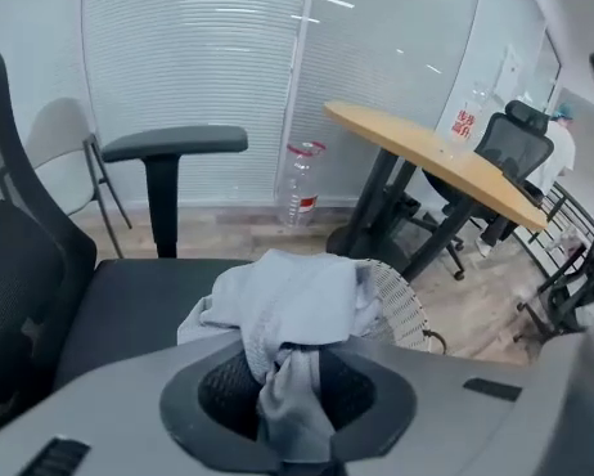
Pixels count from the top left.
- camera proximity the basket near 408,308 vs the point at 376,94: the basket near 408,308
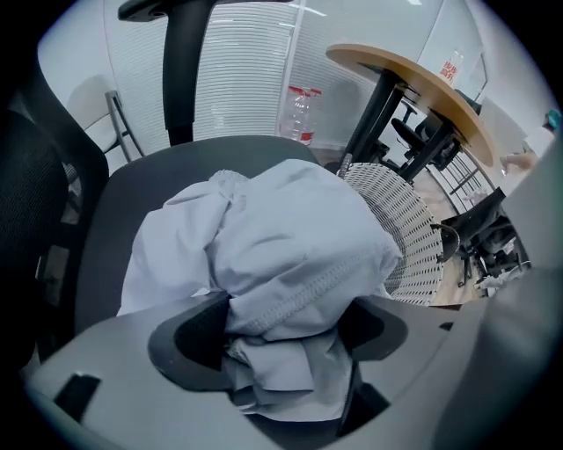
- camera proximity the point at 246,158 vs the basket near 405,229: the point at 246,158
